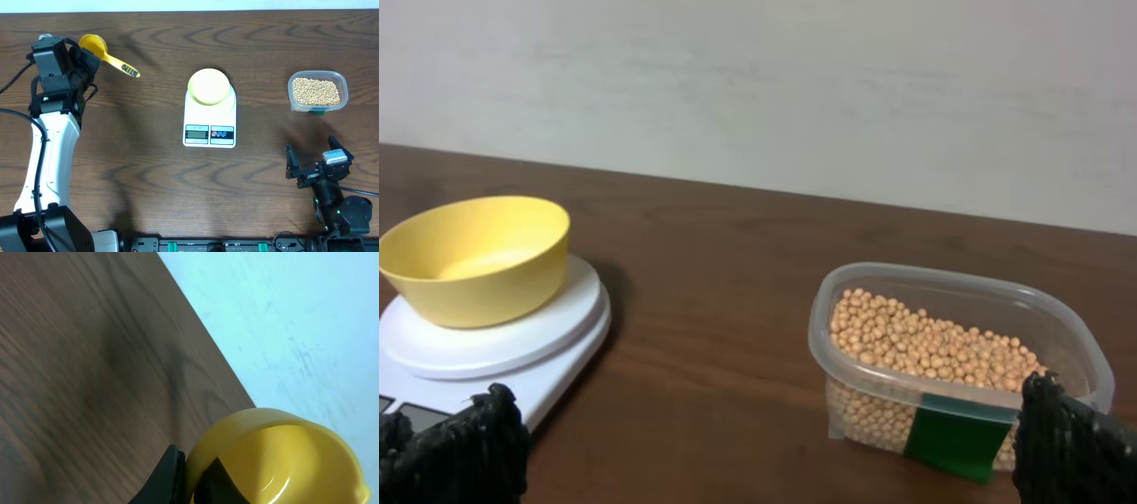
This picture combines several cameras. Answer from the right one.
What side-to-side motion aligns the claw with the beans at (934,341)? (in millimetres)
Maybe 106 mm right.
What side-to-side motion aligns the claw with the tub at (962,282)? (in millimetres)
Maybe 134 mm right.
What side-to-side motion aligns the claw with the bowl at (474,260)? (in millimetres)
Maybe 220 mm left.
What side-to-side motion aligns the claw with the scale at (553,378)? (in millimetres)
Maybe 131 mm left.
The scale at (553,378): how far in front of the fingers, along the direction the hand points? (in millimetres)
176 mm from the fingertips.
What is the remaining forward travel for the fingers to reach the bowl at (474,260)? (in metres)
0.267 m in the pointing direction.
